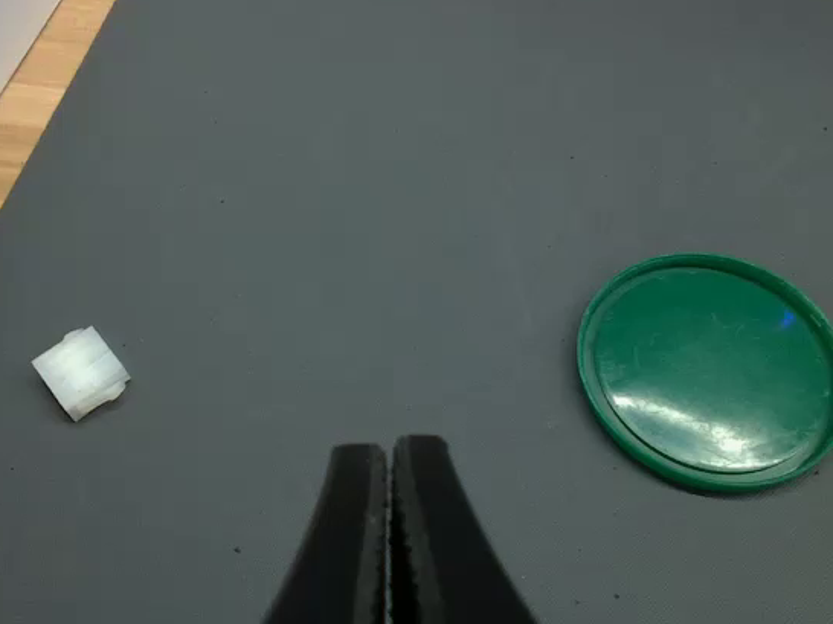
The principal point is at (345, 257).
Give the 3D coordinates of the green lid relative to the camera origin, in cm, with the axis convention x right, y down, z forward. [12.3, 3.8, 31.5]
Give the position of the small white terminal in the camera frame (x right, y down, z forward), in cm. [-9.3, 4.0, 33.0]
